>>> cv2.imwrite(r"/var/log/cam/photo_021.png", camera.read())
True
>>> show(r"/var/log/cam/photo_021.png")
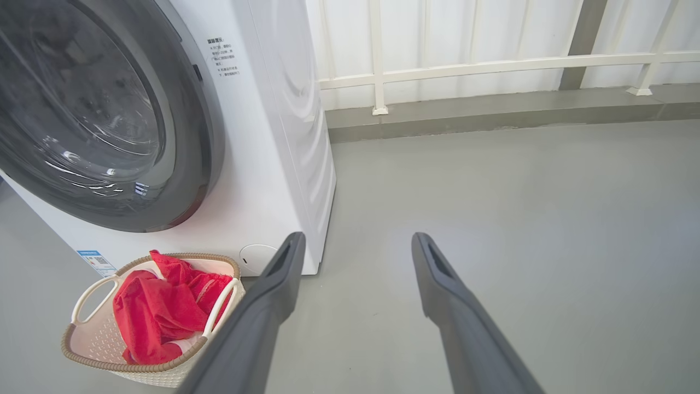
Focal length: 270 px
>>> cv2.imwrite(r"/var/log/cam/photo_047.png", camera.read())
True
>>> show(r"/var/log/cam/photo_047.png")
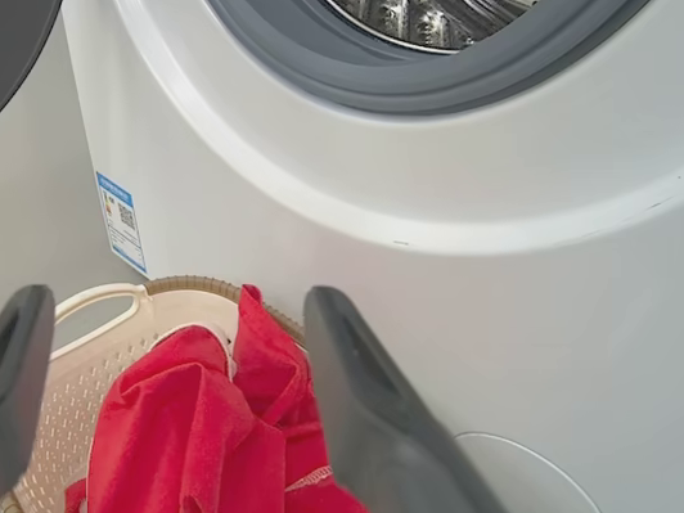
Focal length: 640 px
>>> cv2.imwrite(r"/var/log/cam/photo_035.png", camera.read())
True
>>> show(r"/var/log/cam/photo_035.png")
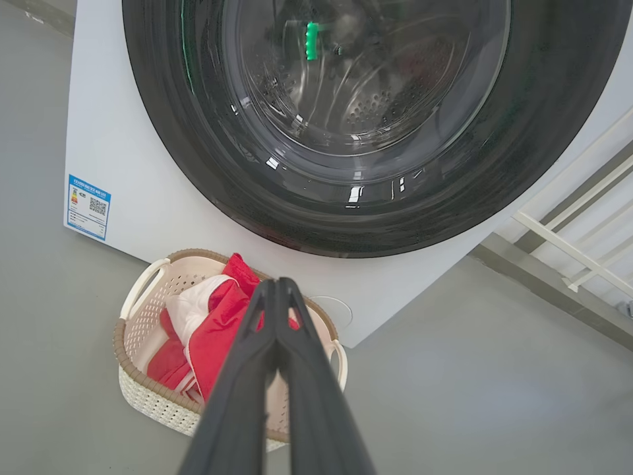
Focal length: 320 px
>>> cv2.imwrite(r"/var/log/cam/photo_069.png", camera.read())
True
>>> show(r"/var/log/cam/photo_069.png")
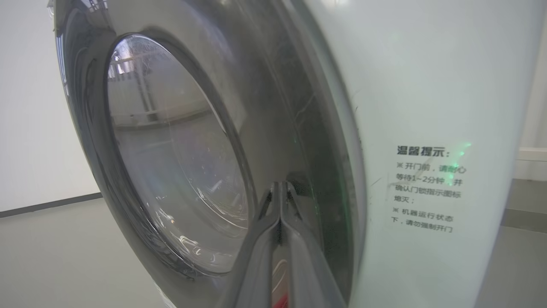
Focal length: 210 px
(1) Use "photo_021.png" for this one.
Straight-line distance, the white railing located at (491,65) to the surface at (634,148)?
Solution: About 540 millimetres
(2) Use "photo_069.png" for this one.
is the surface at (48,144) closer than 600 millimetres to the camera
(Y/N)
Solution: N
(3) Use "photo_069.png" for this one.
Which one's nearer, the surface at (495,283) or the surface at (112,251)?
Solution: The surface at (495,283)
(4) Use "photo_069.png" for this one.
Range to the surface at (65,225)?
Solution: About 987 millimetres
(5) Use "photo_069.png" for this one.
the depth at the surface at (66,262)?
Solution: About 749 millimetres
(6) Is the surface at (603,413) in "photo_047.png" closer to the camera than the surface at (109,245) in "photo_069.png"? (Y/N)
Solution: Y
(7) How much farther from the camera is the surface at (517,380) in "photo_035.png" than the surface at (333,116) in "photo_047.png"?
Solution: 500 millimetres
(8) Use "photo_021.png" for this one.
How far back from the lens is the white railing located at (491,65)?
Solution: About 1019 millimetres
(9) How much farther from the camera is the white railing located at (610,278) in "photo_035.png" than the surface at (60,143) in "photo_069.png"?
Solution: 474 millimetres
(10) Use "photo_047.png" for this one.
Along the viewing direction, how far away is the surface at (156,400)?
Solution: About 348 millimetres
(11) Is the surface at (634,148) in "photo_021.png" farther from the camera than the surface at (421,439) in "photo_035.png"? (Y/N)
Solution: Y
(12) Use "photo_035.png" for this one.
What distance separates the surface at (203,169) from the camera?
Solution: About 377 millimetres
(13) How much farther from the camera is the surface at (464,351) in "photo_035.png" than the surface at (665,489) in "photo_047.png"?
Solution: 505 millimetres
